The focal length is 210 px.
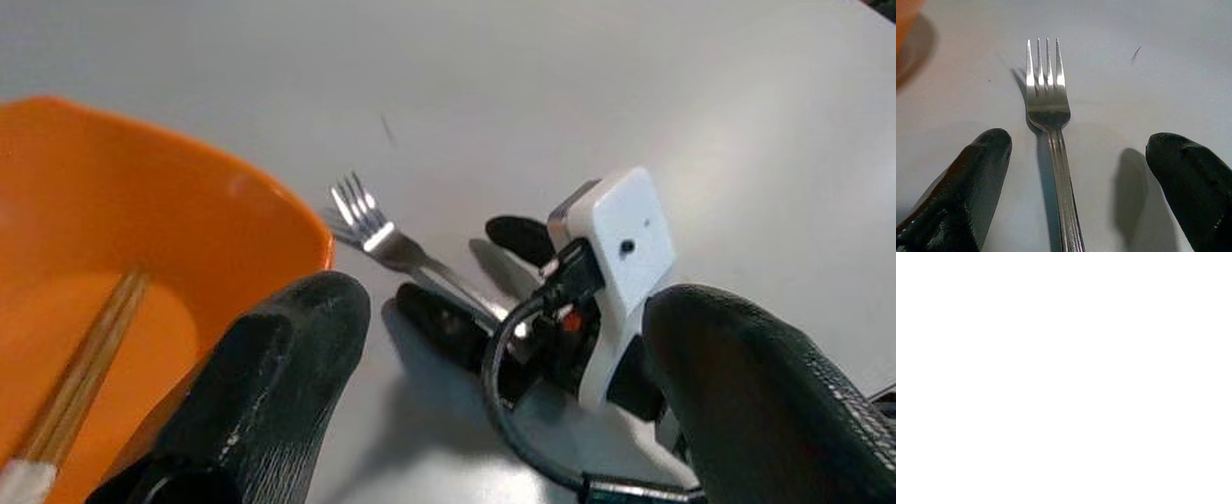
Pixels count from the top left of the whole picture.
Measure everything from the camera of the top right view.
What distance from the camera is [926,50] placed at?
144 millimetres

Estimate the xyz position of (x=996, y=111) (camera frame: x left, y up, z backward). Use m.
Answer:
(0.039, 0.007, -0.123)

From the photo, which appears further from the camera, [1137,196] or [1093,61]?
[1093,61]

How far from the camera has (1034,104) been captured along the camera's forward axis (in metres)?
0.113

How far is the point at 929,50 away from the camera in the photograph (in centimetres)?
14.5

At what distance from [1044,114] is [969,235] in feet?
0.210

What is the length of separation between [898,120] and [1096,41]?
14.0cm

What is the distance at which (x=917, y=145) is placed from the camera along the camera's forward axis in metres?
0.105

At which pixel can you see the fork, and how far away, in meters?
(1049,120), 0.110 meters

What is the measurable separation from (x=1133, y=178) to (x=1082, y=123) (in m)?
0.040

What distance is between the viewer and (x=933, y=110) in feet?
0.389

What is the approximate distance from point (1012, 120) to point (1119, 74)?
0.261ft

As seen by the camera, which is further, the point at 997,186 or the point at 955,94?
the point at 955,94

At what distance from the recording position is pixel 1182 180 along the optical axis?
2.92 inches

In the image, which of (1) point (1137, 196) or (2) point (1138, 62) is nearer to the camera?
(1) point (1137, 196)

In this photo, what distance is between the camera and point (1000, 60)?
145 mm

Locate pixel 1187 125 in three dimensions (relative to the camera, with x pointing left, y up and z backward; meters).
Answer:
(-0.074, -0.001, -0.126)

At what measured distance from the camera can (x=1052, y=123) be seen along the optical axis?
4.28 inches
